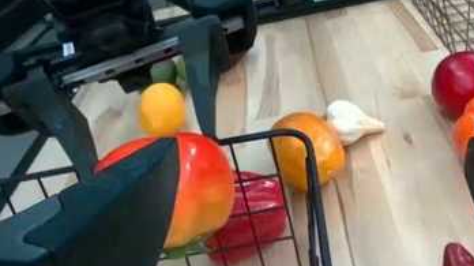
<question>If the photo were rotated 180 degrees, would the garlic seen at (353, 124) be to the left or right of the tomato seen at (465, 74)?
(A) left (B) right</question>
<answer>(B) right</answer>
<question>Tapping the garlic seen at (353, 124) on its left side as the camera sees it: will that move the garlic seen at (353, 124) away from the tomato seen at (465, 74)?
(A) no (B) yes</question>
<answer>(A) no</answer>
